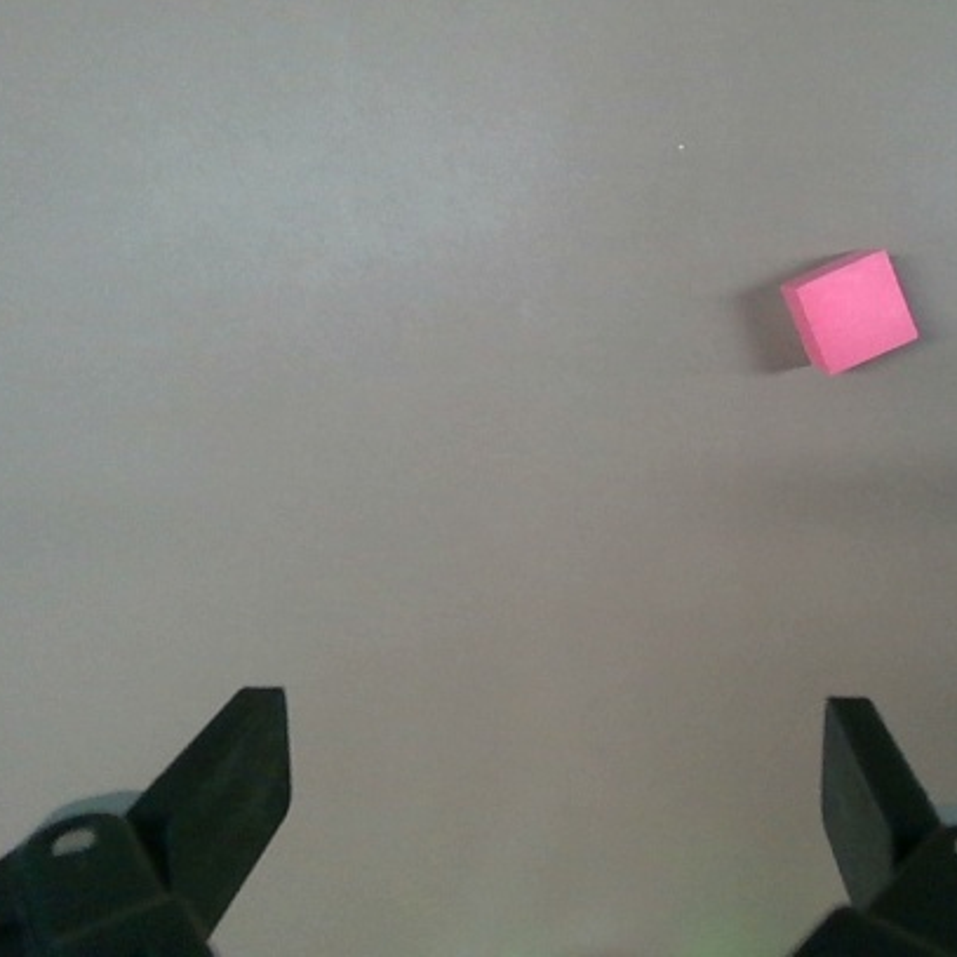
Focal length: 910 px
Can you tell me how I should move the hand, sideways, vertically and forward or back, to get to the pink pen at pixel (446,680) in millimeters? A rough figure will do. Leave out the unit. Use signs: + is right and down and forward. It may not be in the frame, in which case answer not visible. not visible
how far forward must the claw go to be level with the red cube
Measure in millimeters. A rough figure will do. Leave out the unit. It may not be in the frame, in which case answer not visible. 402
